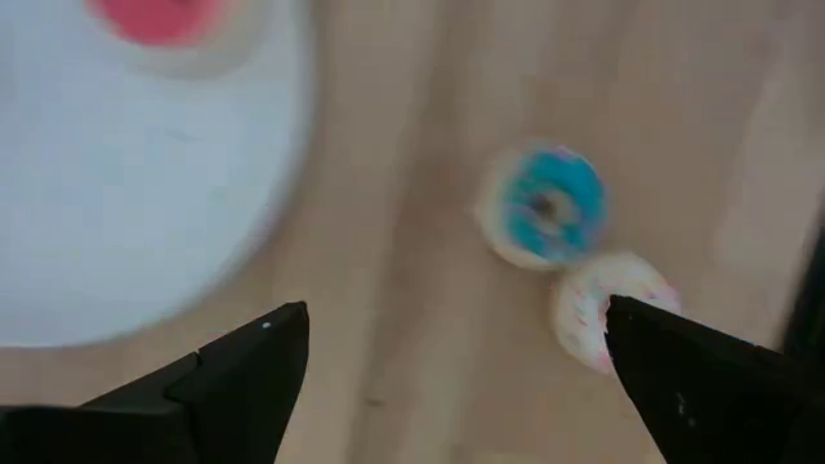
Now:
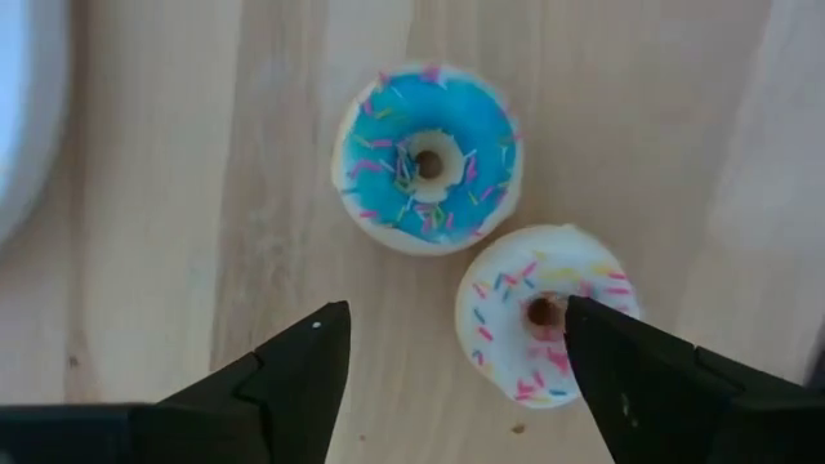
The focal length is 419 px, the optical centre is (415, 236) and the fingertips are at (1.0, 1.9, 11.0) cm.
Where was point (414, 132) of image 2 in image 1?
[543, 189]
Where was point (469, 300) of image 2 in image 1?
[570, 300]
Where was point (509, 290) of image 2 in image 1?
[597, 294]
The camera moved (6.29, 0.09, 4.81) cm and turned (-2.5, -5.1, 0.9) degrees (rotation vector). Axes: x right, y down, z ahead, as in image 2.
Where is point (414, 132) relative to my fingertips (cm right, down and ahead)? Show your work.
Match in image 1: (543, 189)
Lens distortion: small
Without the rotation = (543, 189) rotated by (2.5, 5.1, -0.9) degrees = (585, 166)
Disparity in x = 585 - 414 = 171 px
Pixels from centre = 585 - 415 = 170 px
Depth = (focal length * move right - pixels from centre * move ahead) / disparity = (419 * 6.29 - 170 * 4.81) / 171 = (2635.51 - 817.7) / 171 = 1817.81 / 171 = 10.6 cm
Right of the camera = (x - centre x) * depth / focal length = (414 - 415) * 10.6 / 419 = 0.0 cm
Down from the camera = (y - centre y) * depth / focal length = (132 - 236) * 10.6 / 419 = -2.6 cm
From the fingertips = (right, down, depth) - fingertips = (0.0, -2.6, 10.6) - (1.0, 1.9, 11.0) = (-1.0, -4.5, -0.4) cm
Between the fingers? no
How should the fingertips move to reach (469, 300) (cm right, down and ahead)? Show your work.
Match in image 1: (570, 300)
Lens distortion: small
Without the rotation = (570, 300) rotated by (2.5, 5.1, -0.9) degrees = (614, 281)
Disparity in x = 614 - 469 = 145 px
Pixels from centre = 614 - 415 = 199 px
Depth = (focal length * move right - pixels from centre * move ahead) / disparity = (419 * 6.29 - 199 * 4.81) / 145 = (2635.51 - 957.19) / 145 = 1678.32 / 145 = 11.6 cm
Right of the camera = (x - centre x) * depth / focal length = (469 - 415) * 11.6 / 419 = 1.5 cm
Down from the camera = (y - centre y) * depth / focal length = (300 - 236) * 11.6 / 419 = 1.8 cm
From the fingertips = (right, down, depth) - fingertips = (1.5, 1.8, 11.6) - (1.0, 1.9, 11.0) = (0.5, -0.1, 0.6) cm
Between the fingers? maybe
